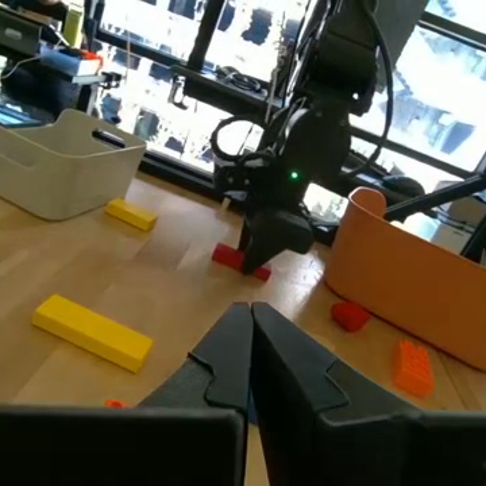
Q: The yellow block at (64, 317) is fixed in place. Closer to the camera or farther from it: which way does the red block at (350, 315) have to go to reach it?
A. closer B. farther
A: A.
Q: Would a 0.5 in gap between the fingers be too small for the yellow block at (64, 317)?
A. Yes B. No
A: A.
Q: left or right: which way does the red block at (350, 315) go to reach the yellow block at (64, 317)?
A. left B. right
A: A.
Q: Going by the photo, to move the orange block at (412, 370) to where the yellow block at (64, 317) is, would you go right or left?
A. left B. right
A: A.
